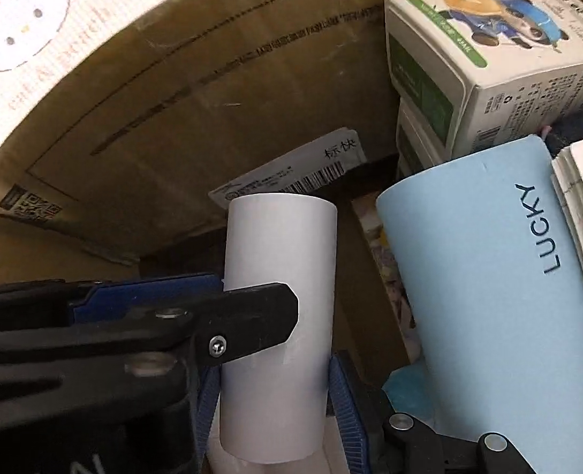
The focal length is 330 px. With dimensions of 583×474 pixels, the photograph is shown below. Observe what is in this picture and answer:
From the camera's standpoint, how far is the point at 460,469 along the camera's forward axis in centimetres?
5.9

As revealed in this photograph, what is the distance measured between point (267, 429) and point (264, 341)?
3.8cm

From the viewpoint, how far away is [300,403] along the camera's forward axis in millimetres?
108

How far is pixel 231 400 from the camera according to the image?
10.9 cm

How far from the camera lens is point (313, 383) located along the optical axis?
11.3 centimetres

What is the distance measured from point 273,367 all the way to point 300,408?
19 mm

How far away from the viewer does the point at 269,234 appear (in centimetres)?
11.8

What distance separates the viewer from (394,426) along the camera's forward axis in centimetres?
7.5

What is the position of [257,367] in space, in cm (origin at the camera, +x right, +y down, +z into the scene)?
(-1.2, 4.6, 10.8)

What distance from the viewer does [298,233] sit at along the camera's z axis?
0.121 metres

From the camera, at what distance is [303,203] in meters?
0.124

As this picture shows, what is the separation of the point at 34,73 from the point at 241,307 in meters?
0.483

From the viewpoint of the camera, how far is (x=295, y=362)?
4.37 inches

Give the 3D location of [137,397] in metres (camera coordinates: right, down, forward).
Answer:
(-0.025, 0.025, 0.044)

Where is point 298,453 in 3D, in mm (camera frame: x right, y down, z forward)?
(4, 82, 106)

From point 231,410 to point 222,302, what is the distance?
5.2 cm

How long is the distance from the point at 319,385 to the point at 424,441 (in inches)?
2.07
